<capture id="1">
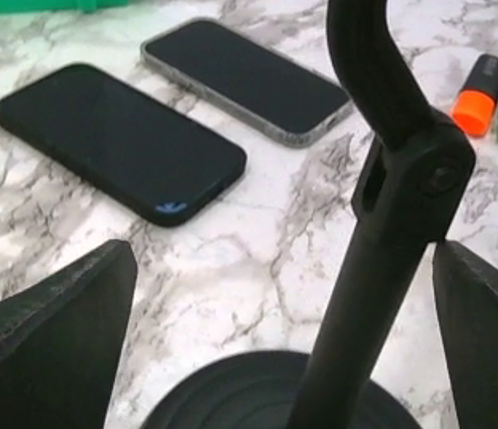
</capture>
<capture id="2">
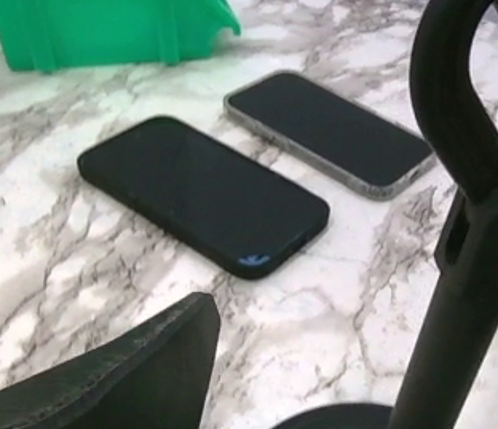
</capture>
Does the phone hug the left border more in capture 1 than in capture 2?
Yes
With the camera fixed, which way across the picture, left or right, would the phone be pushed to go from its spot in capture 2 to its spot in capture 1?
Left
